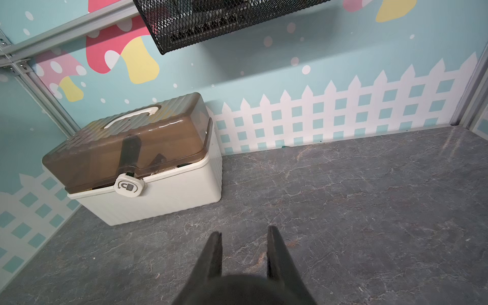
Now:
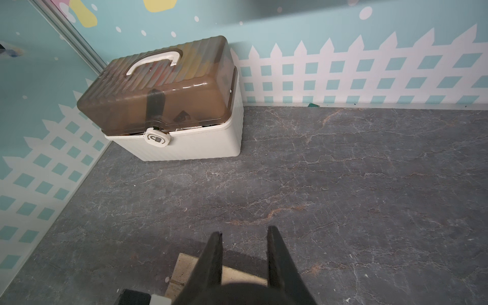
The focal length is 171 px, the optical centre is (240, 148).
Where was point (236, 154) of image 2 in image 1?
[217, 199]
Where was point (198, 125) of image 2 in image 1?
[174, 165]
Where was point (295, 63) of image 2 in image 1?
[263, 113]
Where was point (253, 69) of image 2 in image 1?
[227, 122]
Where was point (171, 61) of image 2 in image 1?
[149, 112]
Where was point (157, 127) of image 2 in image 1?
[130, 173]
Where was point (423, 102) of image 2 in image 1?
[374, 132]
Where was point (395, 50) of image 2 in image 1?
[337, 93]
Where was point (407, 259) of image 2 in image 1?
[420, 278]
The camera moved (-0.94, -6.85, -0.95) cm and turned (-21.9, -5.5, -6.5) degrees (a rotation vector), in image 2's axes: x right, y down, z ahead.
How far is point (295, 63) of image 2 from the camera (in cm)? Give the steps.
Match in image 1: (263, 113)
Lens distortion: small, but non-square pixels can throw off triangulation
Depth ≈ 45.6 cm
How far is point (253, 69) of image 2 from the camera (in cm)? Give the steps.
Match in image 1: (227, 122)
Lens distortion: small, but non-square pixels can throw off triangulation
Depth ≈ 50.2 cm
